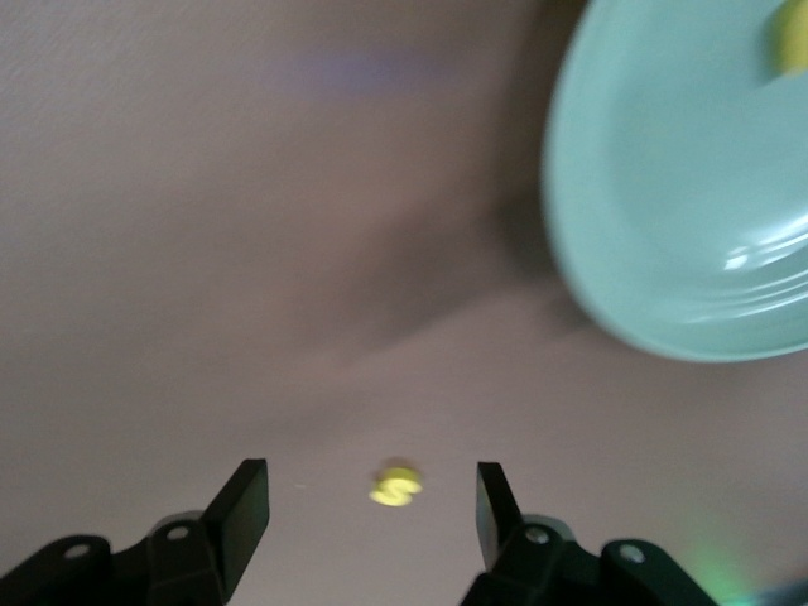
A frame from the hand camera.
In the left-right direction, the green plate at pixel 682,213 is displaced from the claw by 12.2 centimeters right.
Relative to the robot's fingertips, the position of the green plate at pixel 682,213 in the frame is higher.
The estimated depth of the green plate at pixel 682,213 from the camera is 19.4 centimeters.
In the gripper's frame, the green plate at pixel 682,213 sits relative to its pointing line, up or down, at 9.2 centimeters up.
